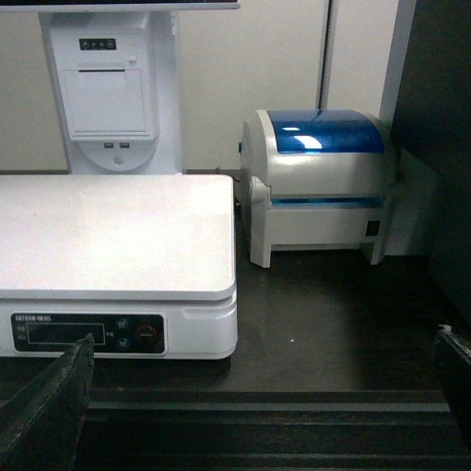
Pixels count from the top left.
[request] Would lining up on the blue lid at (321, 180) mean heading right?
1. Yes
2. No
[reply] 1.
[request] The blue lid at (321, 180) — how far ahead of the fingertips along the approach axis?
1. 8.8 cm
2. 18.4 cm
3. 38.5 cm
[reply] 3.
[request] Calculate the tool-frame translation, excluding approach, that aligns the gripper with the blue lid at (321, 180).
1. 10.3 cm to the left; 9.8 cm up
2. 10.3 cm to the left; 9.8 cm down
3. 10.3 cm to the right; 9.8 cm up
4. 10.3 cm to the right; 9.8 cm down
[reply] 4.
